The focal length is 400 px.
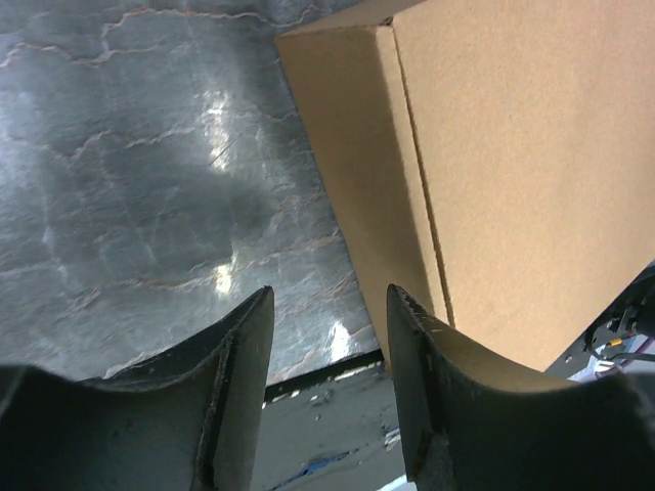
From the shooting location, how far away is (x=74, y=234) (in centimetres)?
12.9

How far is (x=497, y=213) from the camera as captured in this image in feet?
0.467

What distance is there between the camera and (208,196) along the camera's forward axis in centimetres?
14.8

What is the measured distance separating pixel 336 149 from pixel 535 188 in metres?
0.076

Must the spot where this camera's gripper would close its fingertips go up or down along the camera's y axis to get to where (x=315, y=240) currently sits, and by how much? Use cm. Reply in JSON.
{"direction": "up", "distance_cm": 2.1}

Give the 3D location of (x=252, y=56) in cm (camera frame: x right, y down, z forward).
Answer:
(-2.8, -6.6, 13.9)

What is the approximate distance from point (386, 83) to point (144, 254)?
10.1 centimetres

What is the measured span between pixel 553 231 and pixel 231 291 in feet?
0.448

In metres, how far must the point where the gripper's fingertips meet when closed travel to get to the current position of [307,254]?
0.037

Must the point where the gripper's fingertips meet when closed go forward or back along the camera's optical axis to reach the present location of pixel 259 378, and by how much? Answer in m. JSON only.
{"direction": "back", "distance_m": 0.028}

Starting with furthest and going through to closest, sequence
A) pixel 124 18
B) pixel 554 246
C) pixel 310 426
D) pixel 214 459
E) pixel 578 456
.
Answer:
pixel 310 426 > pixel 554 246 > pixel 124 18 > pixel 214 459 > pixel 578 456

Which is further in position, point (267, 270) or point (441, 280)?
point (267, 270)

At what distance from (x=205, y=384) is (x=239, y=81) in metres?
0.107

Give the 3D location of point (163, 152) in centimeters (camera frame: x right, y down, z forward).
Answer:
(-5.7, -3.2, 13.4)

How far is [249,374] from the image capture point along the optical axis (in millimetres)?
107

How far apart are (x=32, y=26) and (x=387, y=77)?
9.6 cm

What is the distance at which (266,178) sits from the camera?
158mm

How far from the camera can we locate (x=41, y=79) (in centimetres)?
11.1

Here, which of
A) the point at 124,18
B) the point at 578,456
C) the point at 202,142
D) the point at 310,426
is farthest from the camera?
the point at 310,426

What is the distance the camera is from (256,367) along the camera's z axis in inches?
4.57

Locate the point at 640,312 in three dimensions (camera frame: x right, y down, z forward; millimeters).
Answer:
(317, 68, 410)

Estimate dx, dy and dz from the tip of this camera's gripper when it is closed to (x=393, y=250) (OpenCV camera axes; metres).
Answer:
(0.024, -0.017, 0.001)

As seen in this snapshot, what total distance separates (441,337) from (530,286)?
95 mm

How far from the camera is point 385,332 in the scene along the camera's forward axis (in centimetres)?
21.1

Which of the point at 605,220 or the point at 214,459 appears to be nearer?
the point at 214,459

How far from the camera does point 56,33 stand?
4.30 inches

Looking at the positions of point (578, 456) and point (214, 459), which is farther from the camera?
point (214, 459)
